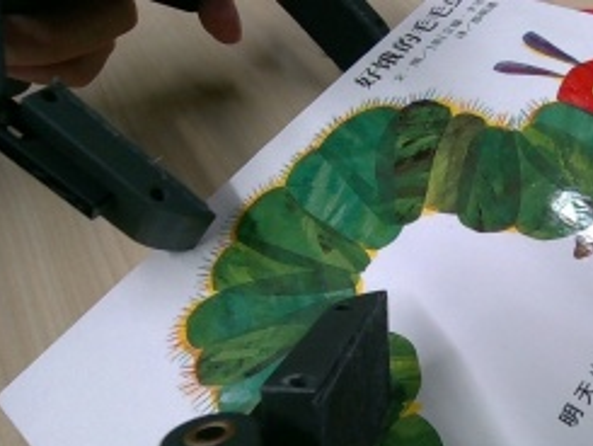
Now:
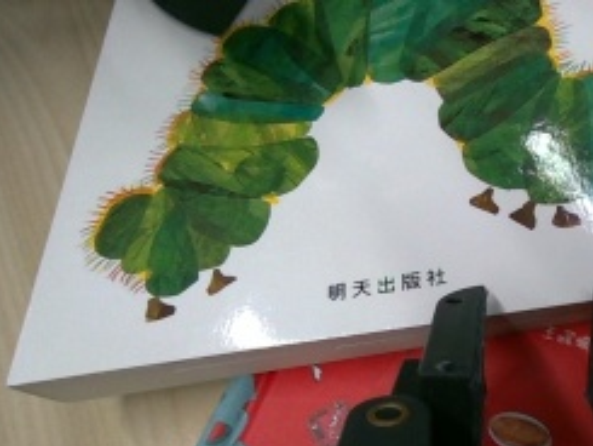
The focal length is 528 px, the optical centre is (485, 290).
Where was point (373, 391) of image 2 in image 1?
hidden
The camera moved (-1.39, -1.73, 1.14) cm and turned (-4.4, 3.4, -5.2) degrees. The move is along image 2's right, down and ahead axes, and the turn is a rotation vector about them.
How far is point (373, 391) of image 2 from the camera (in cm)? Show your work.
Same point in image 1: hidden, so can't triangulate
Depth ≈ 10.0 cm
